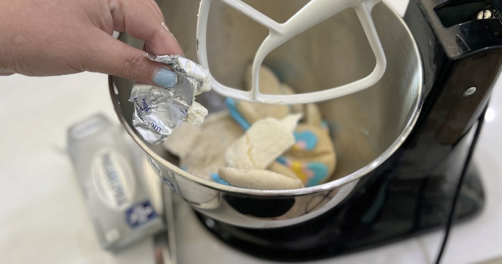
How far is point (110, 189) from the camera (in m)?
0.472
